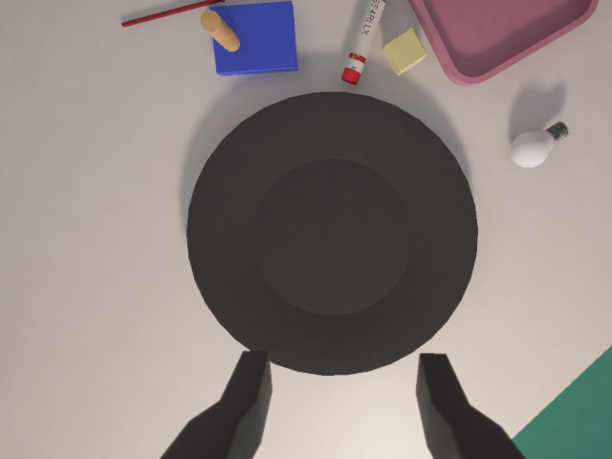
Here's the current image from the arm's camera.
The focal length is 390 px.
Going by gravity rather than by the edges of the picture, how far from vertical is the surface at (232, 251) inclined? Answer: 73°.
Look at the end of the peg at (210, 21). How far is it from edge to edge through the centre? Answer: 0.5 inches.
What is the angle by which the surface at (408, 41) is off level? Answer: 0°.
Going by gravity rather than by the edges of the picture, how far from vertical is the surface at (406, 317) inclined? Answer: 74°.
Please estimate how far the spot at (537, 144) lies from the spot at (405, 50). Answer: 5.0 inches.
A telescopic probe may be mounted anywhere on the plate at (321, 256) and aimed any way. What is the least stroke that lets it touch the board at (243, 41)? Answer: 0.9 inches.
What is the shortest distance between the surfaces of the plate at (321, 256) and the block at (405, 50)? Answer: 1.0 inches.
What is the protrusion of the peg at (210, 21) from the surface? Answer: 2.1 inches.
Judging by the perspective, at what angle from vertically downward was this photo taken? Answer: 12°.
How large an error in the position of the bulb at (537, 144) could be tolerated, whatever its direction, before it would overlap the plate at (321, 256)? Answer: 1.7 inches.
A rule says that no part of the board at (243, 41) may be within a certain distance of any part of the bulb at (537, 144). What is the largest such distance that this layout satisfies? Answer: 7.4 inches.
